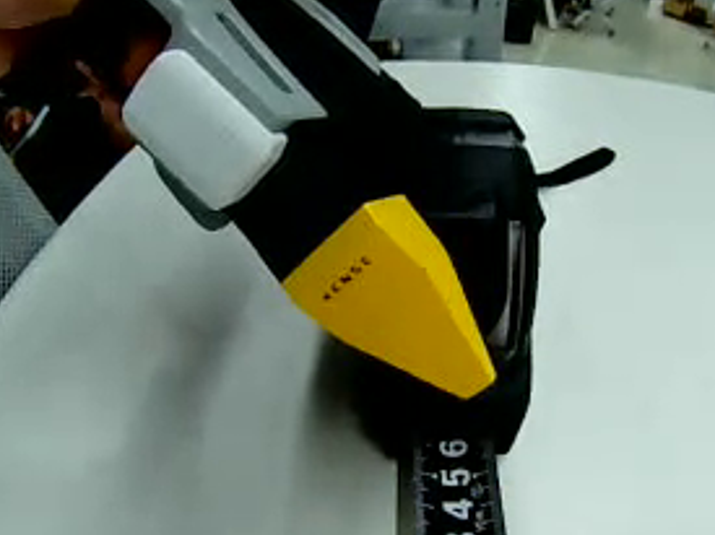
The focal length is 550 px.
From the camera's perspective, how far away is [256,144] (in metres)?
0.096

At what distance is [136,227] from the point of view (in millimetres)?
296

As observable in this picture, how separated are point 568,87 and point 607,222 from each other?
23.3 cm

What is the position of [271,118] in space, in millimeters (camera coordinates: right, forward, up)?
(-16, 97, 27)

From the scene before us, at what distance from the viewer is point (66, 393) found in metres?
0.200

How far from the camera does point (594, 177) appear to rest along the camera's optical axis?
1.002 feet

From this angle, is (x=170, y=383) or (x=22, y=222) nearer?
(x=170, y=383)

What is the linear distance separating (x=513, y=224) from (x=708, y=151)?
1.018ft

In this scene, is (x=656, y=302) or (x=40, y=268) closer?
(x=656, y=302)

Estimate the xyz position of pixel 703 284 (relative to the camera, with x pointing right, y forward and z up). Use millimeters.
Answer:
(161, 223, -4)

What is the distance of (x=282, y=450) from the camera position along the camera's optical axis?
0.171 metres

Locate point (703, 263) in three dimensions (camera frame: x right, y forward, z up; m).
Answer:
(0.169, 0.235, 0.007)

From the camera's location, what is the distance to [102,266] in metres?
0.270

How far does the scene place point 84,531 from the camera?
0.150 m

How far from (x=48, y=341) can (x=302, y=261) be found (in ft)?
0.602

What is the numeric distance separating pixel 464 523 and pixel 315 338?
4.23 inches

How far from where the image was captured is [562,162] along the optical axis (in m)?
0.323

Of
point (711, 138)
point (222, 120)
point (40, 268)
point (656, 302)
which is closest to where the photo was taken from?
point (222, 120)

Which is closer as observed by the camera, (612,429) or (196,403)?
(612,429)

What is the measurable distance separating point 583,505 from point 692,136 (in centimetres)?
34.4

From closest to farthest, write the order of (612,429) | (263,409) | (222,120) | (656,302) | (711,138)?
1. (222,120)
2. (612,429)
3. (263,409)
4. (656,302)
5. (711,138)

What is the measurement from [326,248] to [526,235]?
58mm

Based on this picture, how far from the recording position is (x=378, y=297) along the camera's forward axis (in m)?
0.107
